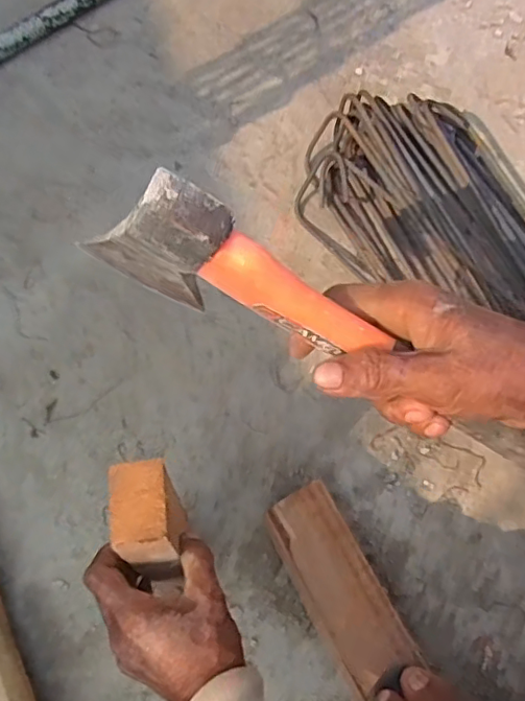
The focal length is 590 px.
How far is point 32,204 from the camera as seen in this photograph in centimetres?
77.6

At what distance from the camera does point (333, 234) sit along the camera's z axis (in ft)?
2.494

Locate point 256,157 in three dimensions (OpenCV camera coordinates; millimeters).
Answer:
(-10, -262, 810)

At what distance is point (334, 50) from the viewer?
2.897ft

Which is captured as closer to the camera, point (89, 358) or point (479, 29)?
point (89, 358)

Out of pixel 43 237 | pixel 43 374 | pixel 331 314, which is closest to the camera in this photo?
pixel 331 314

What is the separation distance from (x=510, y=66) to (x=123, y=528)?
2.774ft

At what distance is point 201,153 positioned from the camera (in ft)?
2.658

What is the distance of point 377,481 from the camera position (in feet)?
2.125

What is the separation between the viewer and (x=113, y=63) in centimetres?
86.6

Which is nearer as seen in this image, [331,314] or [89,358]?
[331,314]

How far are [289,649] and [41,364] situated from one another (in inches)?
16.38

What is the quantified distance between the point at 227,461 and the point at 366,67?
60.1cm

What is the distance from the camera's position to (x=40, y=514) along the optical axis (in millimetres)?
621

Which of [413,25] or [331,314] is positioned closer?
[331,314]

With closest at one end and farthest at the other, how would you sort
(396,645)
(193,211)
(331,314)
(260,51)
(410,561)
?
(193,211) → (331,314) → (396,645) → (410,561) → (260,51)

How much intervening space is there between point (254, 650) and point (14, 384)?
1.289 feet

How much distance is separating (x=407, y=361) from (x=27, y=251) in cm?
59.9

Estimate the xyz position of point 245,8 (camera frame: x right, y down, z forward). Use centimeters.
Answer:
(-2.7, -52.1, 91.7)

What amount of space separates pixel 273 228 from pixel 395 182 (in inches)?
6.41

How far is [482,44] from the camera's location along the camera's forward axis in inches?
35.13

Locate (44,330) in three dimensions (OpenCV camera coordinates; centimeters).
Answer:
(-26.3, -2.4, 70.2)

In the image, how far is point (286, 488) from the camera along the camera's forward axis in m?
0.646
